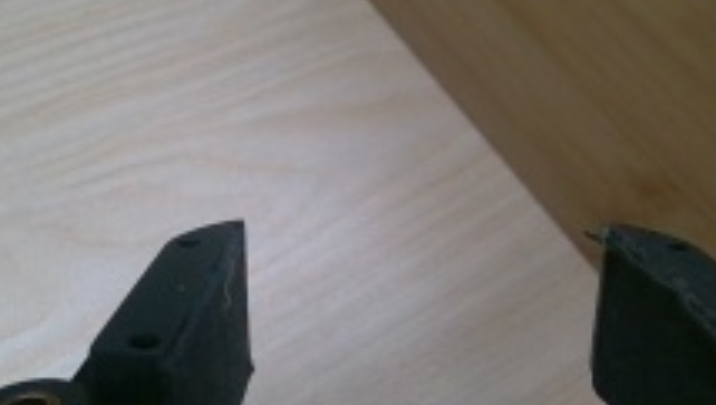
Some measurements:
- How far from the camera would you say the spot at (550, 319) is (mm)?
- 161 mm
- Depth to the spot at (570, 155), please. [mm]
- 162 mm
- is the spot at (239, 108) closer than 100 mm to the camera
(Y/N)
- N
